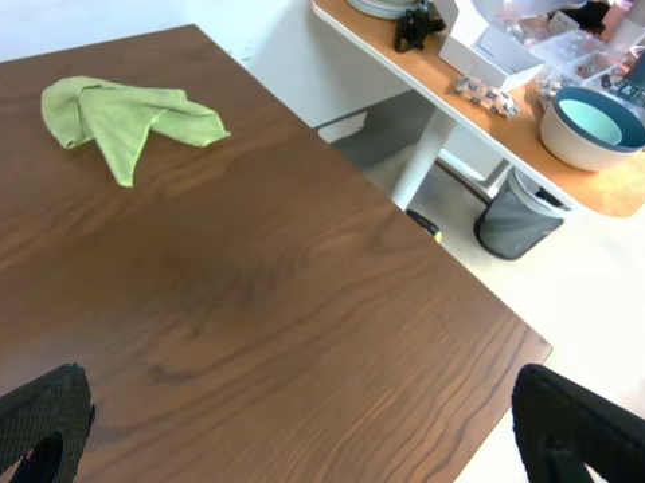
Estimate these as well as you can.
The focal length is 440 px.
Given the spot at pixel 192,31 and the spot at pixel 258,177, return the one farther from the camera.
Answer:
the spot at pixel 192,31
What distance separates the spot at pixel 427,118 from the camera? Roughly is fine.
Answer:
208 cm
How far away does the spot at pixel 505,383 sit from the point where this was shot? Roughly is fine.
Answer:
52 cm
